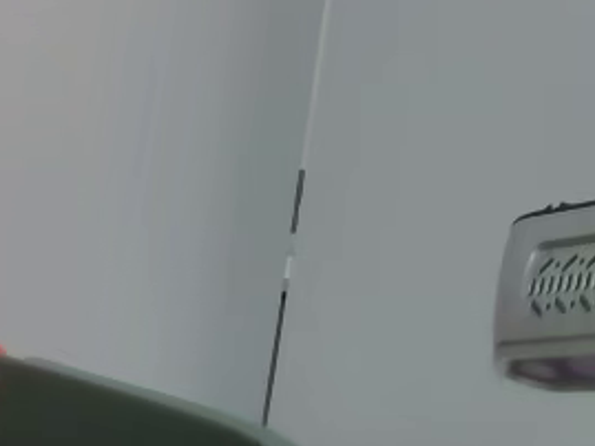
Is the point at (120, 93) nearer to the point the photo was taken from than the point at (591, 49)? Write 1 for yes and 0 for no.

1

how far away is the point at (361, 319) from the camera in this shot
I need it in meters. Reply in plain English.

Around 0.885m.

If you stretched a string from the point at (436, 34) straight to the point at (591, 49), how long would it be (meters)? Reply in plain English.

~0.096m

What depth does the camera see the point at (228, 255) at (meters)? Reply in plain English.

Roughly 0.825m from the viewpoint.

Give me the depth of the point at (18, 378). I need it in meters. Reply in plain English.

About 0.402m from the camera.

